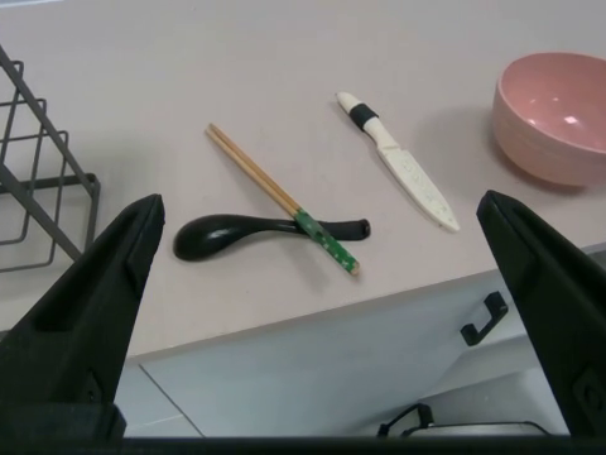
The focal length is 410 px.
The depth at pixel (389, 185) is sixteen inches.
From the viewpoint of this photo, pixel (599, 120) is sixteen inches away.
The distance from pixel (581, 365) to pixel (292, 300) is ten inches.
The depth at pixel (292, 300) is thirteen inches.
The estimated depth of pixel (548, 247) from the camera is four inches.
From the viewpoint of this photo, pixel (472, 416) is thirty-nine inches away.
distance from pixel (472, 416) to pixel (551, 369) is roughly forty-one inches
In camera coordinates, pixel (551, 369) has a depth of four inches.
